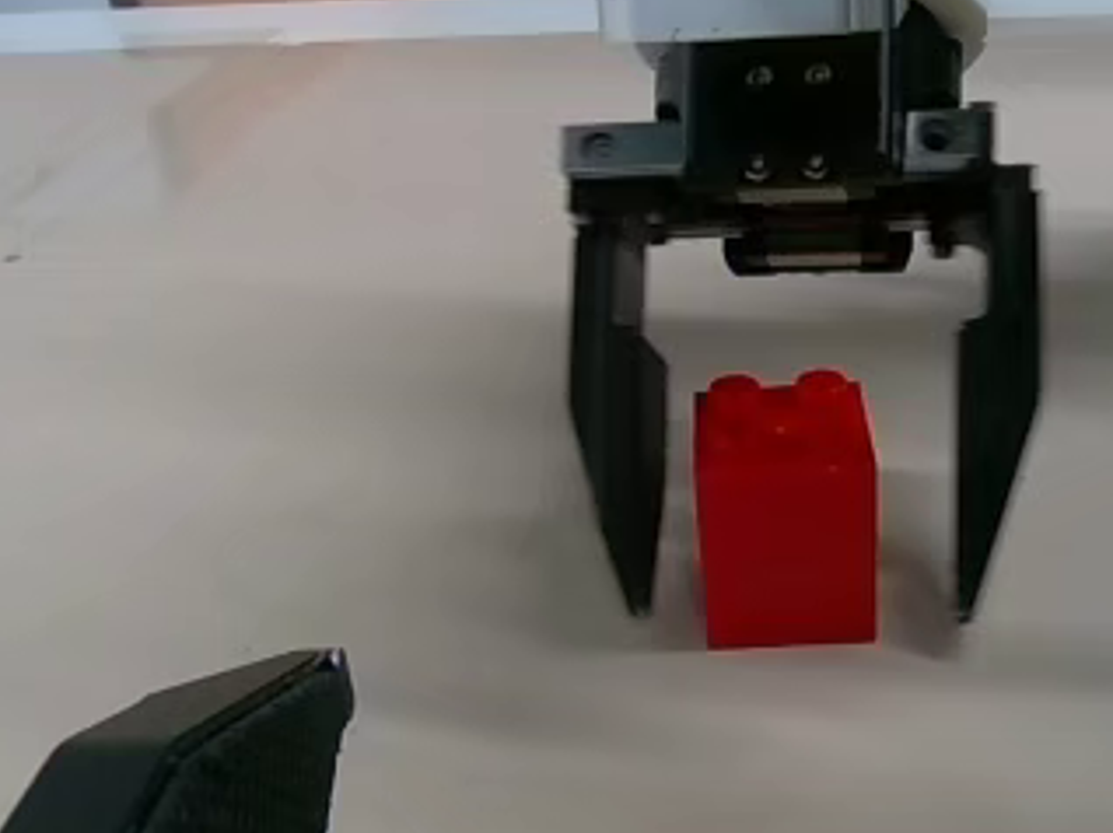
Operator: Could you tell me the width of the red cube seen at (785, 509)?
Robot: 3.1 cm.
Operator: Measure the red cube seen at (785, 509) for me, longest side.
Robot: 4.7 cm.
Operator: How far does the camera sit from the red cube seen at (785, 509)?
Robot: 23.4 cm.
